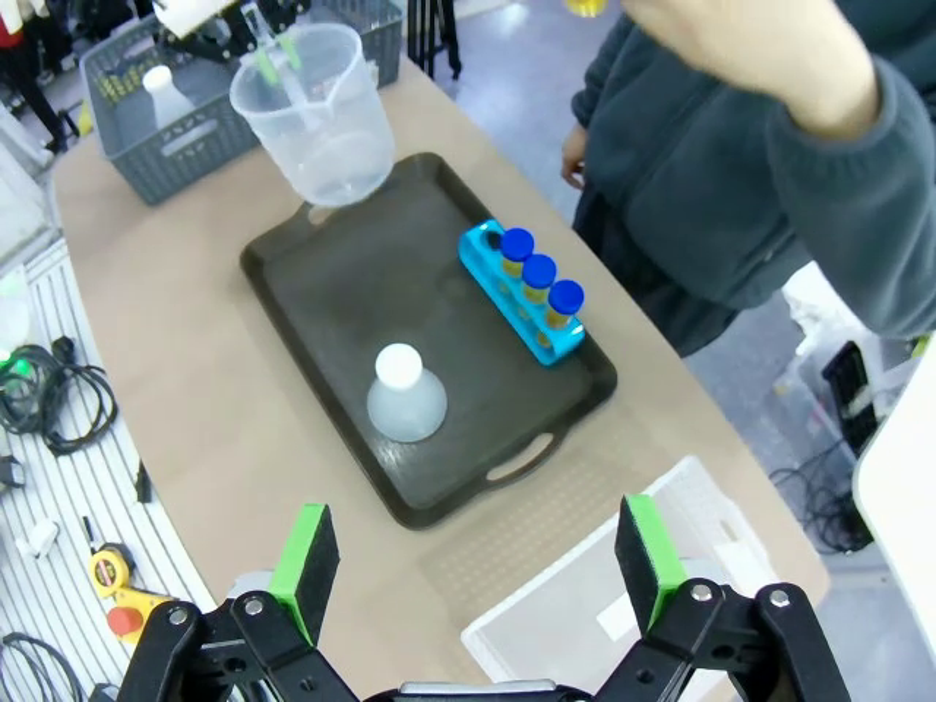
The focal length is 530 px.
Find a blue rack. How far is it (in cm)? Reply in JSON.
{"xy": [478, 256], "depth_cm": 58.0}
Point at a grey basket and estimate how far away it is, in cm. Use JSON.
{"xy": [161, 161], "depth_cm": 57.4}
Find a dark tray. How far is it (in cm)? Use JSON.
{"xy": [356, 284], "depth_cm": 61.0}
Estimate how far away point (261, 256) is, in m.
0.60
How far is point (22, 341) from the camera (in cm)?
66.6
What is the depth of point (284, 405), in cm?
56.1
